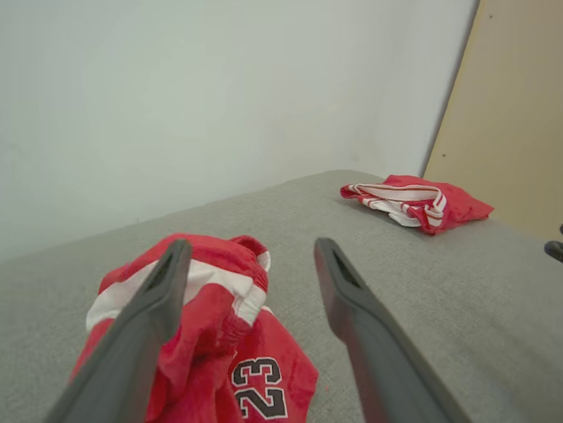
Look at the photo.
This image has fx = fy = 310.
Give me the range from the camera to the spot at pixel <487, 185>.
Approximately 47.0 inches.
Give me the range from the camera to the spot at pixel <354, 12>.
Approximately 30.6 inches.
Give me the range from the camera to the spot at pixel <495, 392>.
Approximately 9.4 inches.
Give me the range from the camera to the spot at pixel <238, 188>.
Approximately 29.4 inches.
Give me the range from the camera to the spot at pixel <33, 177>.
Approximately 17.2 inches.
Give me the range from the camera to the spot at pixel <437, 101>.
Approximately 50.1 inches.
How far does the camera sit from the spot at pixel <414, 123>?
Estimated at 47.9 inches.
